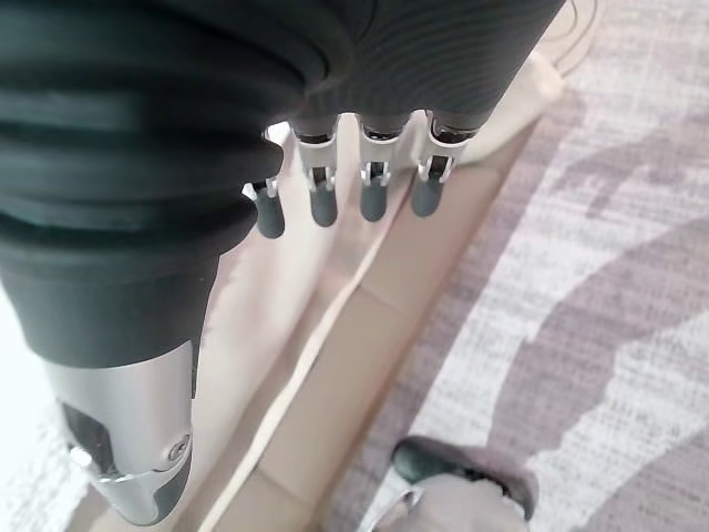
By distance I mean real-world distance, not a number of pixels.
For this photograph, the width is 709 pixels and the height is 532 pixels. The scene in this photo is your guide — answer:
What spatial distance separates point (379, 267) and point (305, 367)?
5.11 inches

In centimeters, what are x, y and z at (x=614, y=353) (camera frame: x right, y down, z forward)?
(36.6, 9.3, 46.4)

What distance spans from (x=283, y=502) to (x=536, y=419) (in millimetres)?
348

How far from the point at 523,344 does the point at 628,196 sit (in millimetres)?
272

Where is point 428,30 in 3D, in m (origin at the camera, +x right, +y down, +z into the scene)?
(0.018, -0.050, 0.069)

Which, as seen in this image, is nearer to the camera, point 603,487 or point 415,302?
point 415,302

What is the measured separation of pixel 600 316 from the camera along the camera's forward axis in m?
0.48

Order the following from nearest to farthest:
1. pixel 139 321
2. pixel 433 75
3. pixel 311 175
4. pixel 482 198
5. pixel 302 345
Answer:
pixel 139 321, pixel 433 75, pixel 311 175, pixel 302 345, pixel 482 198

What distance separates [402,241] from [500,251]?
0.832 feet

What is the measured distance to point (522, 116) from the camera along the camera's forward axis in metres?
0.41

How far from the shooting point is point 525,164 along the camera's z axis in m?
0.58

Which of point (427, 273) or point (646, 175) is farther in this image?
point (646, 175)

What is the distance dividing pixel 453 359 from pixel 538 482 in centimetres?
18.0

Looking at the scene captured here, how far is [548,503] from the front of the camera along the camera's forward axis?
0.44 m

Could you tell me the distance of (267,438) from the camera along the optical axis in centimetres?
33.9

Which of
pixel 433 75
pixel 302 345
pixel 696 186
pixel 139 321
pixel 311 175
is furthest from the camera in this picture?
pixel 696 186

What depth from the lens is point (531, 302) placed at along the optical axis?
516 millimetres

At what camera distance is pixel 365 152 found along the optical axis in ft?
0.51

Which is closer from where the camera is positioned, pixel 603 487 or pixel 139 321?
pixel 139 321

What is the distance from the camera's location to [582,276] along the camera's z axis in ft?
1.66

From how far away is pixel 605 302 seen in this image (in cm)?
48.6

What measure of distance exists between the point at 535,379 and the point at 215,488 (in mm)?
420

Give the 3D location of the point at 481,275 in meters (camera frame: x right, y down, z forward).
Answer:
(0.226, -0.012, 0.550)
